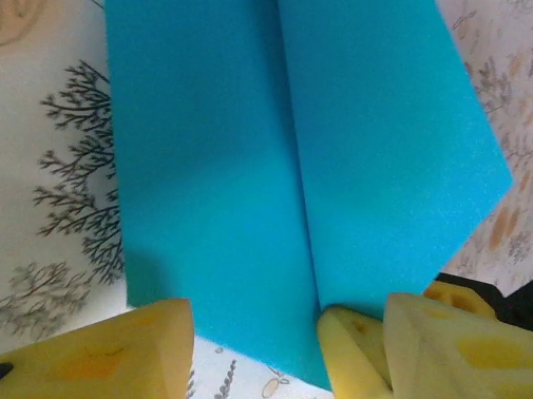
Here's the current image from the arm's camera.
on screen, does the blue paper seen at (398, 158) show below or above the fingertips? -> above
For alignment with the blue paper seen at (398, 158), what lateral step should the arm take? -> right: 0.028 meters
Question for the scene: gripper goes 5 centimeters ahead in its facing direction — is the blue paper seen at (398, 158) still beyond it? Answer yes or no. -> no
